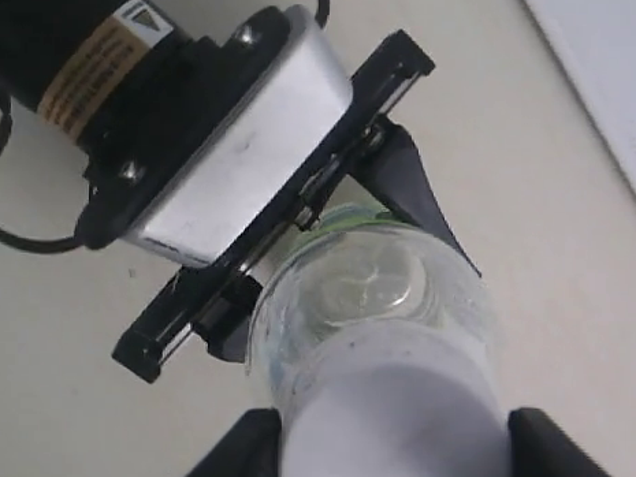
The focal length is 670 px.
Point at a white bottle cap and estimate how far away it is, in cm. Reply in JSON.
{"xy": [397, 450], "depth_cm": 10.1}
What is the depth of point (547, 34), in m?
0.355
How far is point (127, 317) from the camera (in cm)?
33.5
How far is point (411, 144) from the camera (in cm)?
25.8
